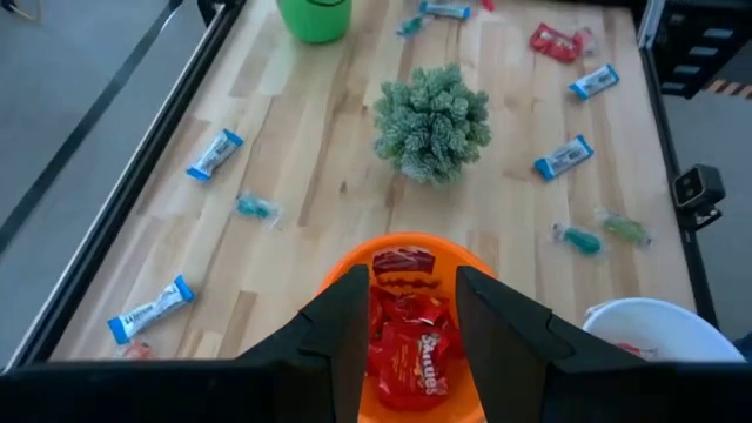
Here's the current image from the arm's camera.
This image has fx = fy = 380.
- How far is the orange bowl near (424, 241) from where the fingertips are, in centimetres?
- Around 23.5 centimetres
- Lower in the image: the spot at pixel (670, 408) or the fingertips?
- The spot at pixel (670, 408)
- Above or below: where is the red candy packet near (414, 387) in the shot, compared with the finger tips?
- Below
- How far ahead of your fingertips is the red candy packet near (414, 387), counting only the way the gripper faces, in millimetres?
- Around 180 millimetres
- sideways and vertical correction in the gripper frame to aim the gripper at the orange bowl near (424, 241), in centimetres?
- Right 3.0 centimetres, down 8.4 centimetres
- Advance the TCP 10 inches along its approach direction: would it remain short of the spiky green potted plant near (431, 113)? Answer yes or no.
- Yes
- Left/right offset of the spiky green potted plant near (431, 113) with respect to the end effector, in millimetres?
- Right 48 millimetres
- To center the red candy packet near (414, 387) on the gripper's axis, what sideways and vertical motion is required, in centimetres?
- Right 2.2 centimetres, down 21.5 centimetres
